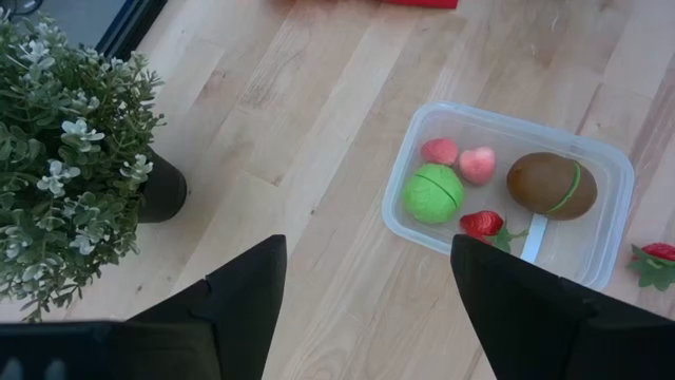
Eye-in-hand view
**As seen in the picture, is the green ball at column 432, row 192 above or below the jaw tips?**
Above

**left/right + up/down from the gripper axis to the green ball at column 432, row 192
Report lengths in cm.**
Right: 6.7 cm, then down: 4.1 cm

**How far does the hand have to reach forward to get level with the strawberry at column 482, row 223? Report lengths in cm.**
16.4 cm

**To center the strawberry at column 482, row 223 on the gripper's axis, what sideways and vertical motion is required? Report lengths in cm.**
Right: 10.9 cm, then down: 6.5 cm

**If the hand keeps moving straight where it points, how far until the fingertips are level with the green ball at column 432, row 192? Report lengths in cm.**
17.3 cm

